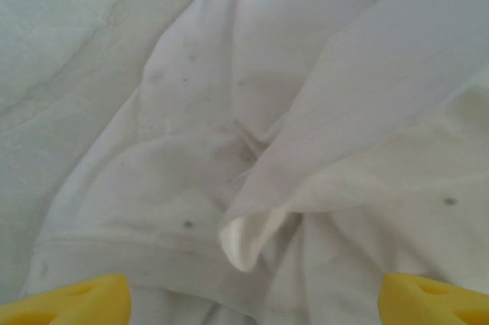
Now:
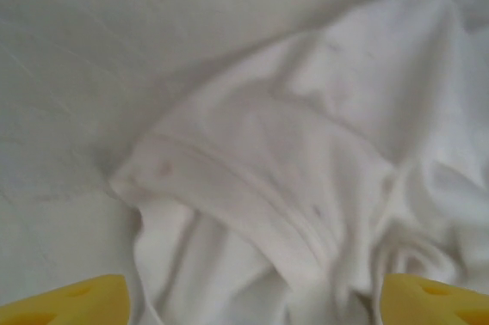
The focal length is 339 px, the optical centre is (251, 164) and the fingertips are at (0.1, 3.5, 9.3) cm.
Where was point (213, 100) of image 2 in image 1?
[70, 189]
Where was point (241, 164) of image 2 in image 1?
[97, 228]
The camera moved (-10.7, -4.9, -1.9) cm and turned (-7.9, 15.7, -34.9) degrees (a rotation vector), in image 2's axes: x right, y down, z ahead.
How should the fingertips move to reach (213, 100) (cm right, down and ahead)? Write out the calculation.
Match in image 1: (70, 189)
Lens distortion: small
Without the rotation = (70, 189) rotated by (7.9, -15.7, 34.9) degrees = (-35, -22)
Disparity in x = -35 - 213 = -248 px
Pixels from centre = -35 - 251 = -286 px
Depth = (focal length * move right - pixels from centre * move ahead) / disparity = (339 * (-10.7) - (-286) * (-1.9)) / (-248) = (-3627.3 - 543.4) / (-248) = -4170.7 / (-248) = 16.8 cm
Right of the camera = (x - centre x) * depth / focal length = (213 - 251) * 16.8 / 339 = -1.9 cm
Down from the camera = (y - centre y) * depth / focal length = (100 - 164) * 16.8 / 339 = -3.2 cm
Offset = (right, down, depth) - fingertips = (-1.9, -3.2, 16.8) - (0.1, 3.5, 9.3) = (-2.0, -6.7, 7.5) cm
Between the fingers? no
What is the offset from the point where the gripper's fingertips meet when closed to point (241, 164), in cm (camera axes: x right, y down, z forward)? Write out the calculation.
Match in image 1: (97, 228)
Lens distortion: small
Without the rotation = (97, 228) rotated by (7.9, -15.7, 34.9) degrees = (-26, 41)
Disparity in x = -26 - 241 = -267 px
Pixels from centre = -26 - 251 = -277 px
Depth = (focal length * move right - pixels from centre * move ahead) / disparity = (339 * (-10.7) - (-277) * (-1.9)) / (-267) = (-3627.3 - 526.3) / (-267) = -4153.6 / (-267) = 15.6 cm
Right of the camera = (x - centre x) * depth / focal length = (241 - 251) * 15.6 / 339 = -0.5 cm
Down from the camera = (y - centre y) * depth / focal length = (164 - 164) * 15.6 / 339 = 0.0 cm
Offset = (right, down, depth) - fingertips = (-0.5, 0.0, 15.6) - (0.1, 3.5, 9.3) = (-0.6, -3.5, 6.3) cm
Between the fingers? no
